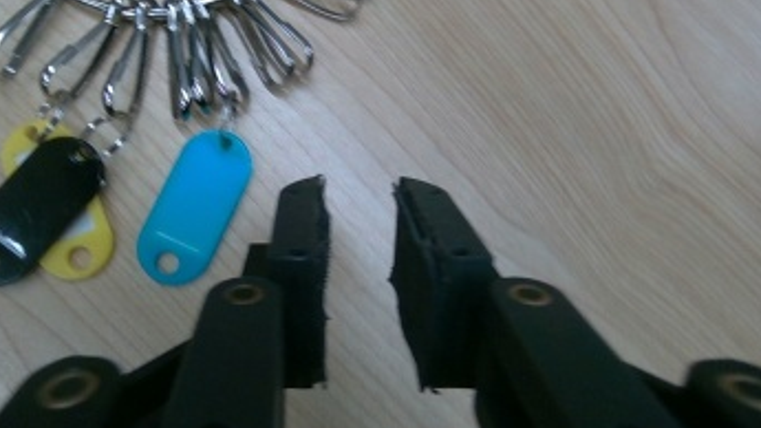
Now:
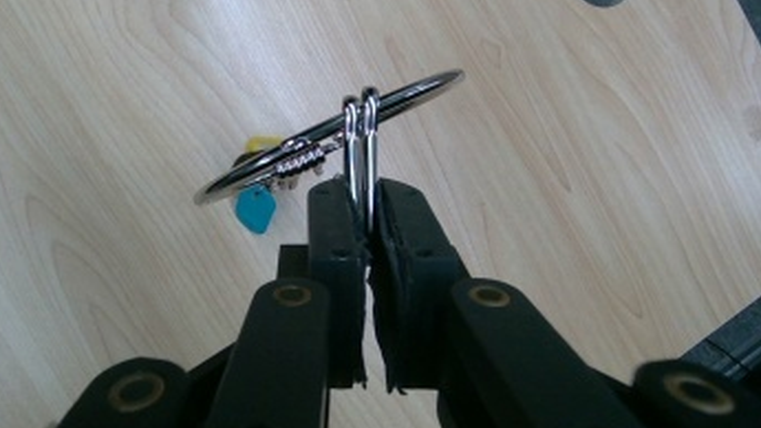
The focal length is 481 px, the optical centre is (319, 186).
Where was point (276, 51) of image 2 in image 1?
out of view
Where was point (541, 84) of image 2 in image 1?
out of view
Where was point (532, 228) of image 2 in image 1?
[738, 12]
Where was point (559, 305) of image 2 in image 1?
out of view
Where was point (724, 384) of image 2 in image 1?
on the gripper
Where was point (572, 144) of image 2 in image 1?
out of view
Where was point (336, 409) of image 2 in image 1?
hidden
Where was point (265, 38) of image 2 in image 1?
out of view
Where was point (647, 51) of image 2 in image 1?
out of view
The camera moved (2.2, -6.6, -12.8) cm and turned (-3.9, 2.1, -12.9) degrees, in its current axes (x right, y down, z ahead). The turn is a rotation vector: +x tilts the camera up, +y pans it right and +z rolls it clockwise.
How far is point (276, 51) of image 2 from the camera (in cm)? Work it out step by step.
Match in image 1: out of view, so can't triangulate
Estimated depth: about 27.9 cm
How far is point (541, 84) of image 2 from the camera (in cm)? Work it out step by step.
Match in image 1: out of view, so can't triangulate
Estimated depth: about 30.7 cm
